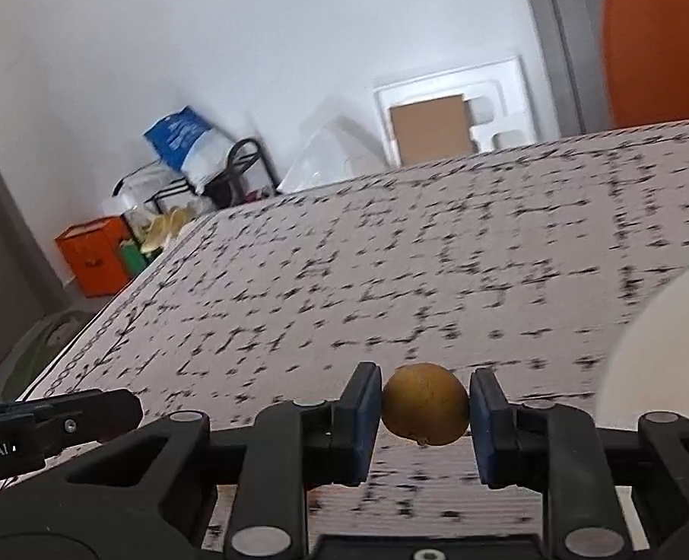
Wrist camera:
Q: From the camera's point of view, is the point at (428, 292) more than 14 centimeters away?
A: yes
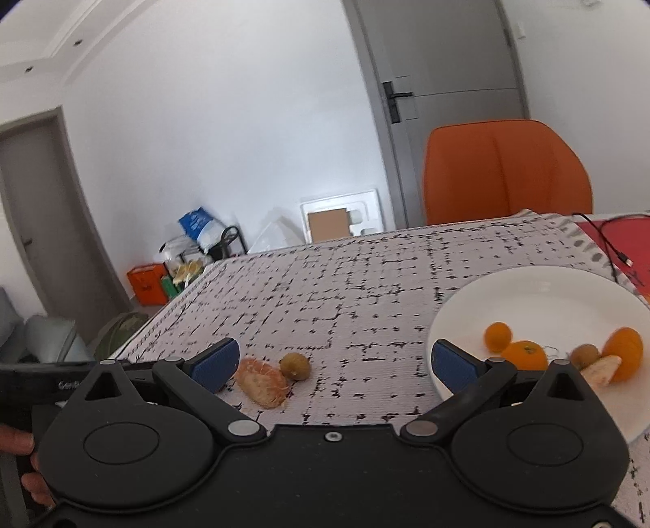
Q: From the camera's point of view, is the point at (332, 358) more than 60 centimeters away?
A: no
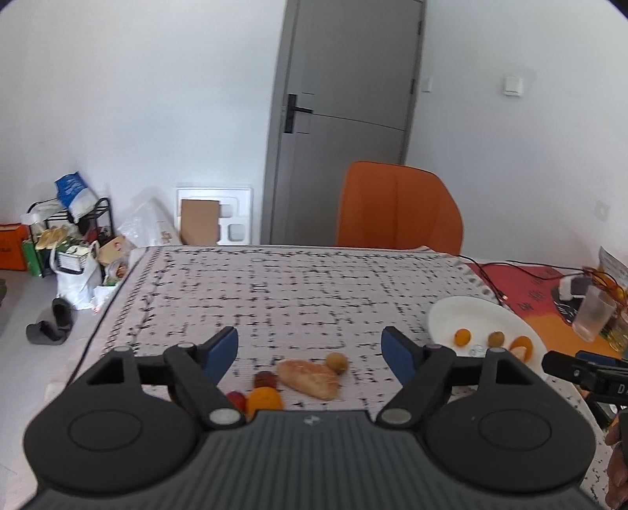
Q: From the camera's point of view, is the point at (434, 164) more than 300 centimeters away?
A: no
